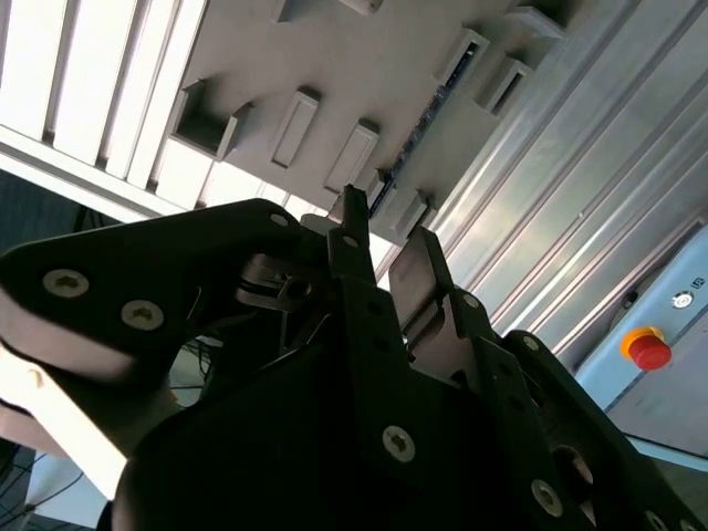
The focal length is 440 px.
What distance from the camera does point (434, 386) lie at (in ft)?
0.293

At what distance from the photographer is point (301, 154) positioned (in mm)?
323

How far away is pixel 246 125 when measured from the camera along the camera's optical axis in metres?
0.314

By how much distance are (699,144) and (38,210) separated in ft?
4.866

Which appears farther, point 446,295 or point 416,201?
point 416,201

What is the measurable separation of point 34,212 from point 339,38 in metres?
1.325

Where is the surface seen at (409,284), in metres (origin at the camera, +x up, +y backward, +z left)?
(-0.008, -0.150, -0.019)

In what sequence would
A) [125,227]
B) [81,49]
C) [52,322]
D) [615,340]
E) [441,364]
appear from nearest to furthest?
[52,322]
[125,227]
[441,364]
[81,49]
[615,340]

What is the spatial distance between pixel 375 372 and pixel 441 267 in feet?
0.243

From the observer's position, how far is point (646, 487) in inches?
3.54

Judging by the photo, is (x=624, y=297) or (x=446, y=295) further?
(x=624, y=297)

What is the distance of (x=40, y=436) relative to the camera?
0.260 feet

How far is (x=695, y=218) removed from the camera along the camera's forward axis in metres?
0.356

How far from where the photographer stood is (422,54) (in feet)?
0.947

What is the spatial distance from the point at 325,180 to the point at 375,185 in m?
0.038

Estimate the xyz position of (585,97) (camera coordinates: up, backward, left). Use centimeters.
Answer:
(11.7, -30.9, -16.6)

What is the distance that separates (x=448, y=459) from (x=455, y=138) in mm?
278

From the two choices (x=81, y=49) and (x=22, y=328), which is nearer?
(x=22, y=328)

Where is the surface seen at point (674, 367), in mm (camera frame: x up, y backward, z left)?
(-97, -398, -296)

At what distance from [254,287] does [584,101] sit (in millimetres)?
302

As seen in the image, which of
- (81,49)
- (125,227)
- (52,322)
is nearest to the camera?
(52,322)

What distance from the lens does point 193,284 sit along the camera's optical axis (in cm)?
9.0

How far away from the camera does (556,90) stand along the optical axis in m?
0.307
